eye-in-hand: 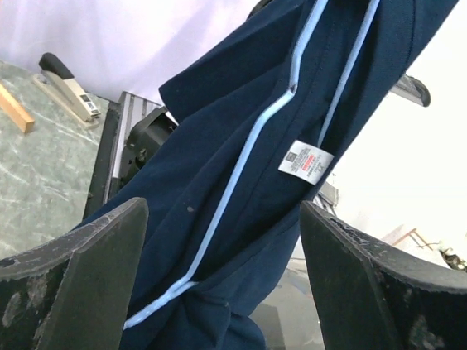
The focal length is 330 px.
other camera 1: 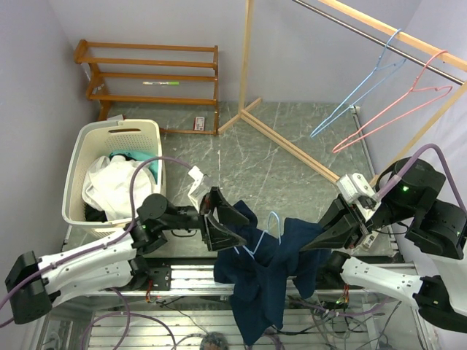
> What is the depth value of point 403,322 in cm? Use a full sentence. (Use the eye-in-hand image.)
The z-distance from the camera to point 403,322 is 7.5 cm.
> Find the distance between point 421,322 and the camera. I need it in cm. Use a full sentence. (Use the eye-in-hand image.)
The depth of point 421,322 is 6.9 cm.
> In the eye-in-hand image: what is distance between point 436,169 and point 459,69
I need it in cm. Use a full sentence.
In the real scene, point 436,169 and point 459,69 are separated by 35.9 cm, point to point.
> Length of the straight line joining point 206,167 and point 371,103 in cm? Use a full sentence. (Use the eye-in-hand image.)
In the real scene, point 206,167 and point 371,103 are separated by 11.4 cm, point to point.
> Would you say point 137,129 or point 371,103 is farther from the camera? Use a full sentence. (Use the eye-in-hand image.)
Between point 137,129 and point 371,103, the greater distance from the camera belongs to point 137,129.
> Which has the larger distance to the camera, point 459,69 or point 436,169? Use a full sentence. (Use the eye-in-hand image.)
Ranking point 459,69 and point 436,169 by depth, the farther comes out as point 436,169.
